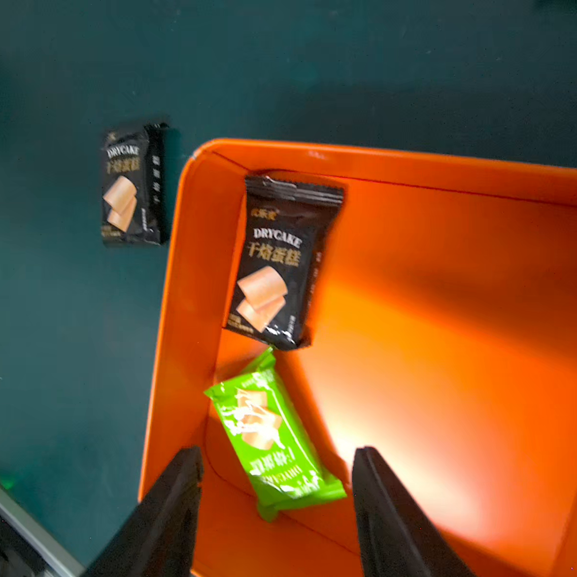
Input: What planar move lines the claw up with the green packet located at (x=293, y=482), no forward motion? Roughly is fine.
Output: 2 cm right, 8 cm down.
Input: What's the forward offset of the green packet located at (x=293, y=482) from the fingertips along the tool axis? Roughly is fine.
Output: 5 cm.
Input: How far forward must the end effector still travel before its fingertips come level with the black DRYCAKE packet located at (x=134, y=146)? Roughly is fine.
Output: 16 cm.
Input: lateral offset of the black DRYCAKE packet located at (x=134, y=146) from the end effector's fingertips. Roughly is fine.
Output: 8 cm left.
Input: For the black DRYCAKE packet located at (x=134, y=146), give the up-or-down offset from the gripper's boresight in the wrist image. Roughly is fine.
Output: 7 cm up.
